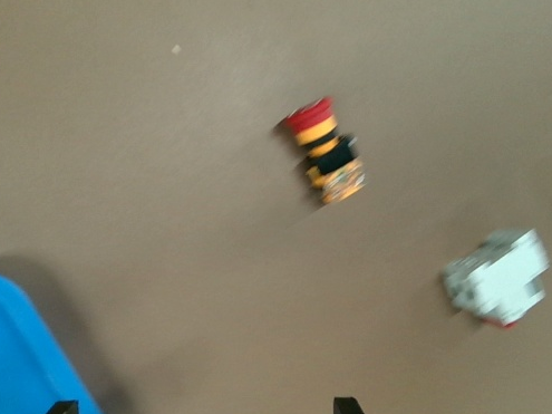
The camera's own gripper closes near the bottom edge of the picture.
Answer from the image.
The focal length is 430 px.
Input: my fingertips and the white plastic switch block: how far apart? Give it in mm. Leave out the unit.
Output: 329
